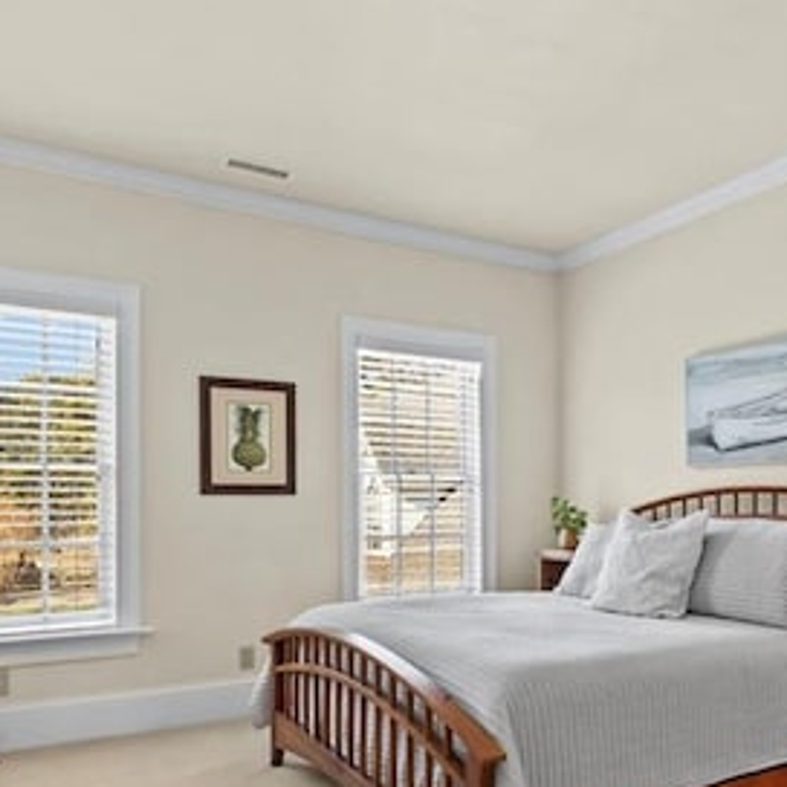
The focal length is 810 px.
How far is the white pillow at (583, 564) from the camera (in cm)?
412.9
